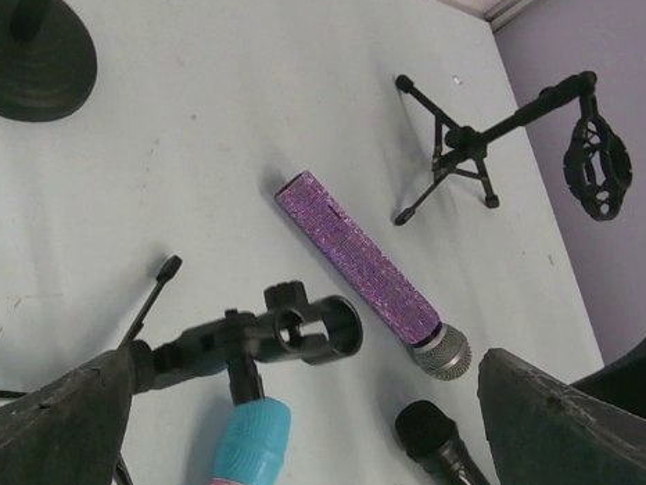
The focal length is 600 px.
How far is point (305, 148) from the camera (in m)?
0.565
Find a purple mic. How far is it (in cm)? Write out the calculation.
Pixel: (437, 344)
Edges: (285, 185), (462, 373)
Size in the image = sqrt((462 - 285)^2 + (373 - 185)^2) = 258 px
Actual size: about 23.2 cm
Distance = focal length * actual size / size in the image = 600 * 23.2 / 258 = 54.0 cm
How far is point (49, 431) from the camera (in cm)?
10.2
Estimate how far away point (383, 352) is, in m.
0.547
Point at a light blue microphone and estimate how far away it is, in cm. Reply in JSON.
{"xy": [250, 455], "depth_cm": 38.3}
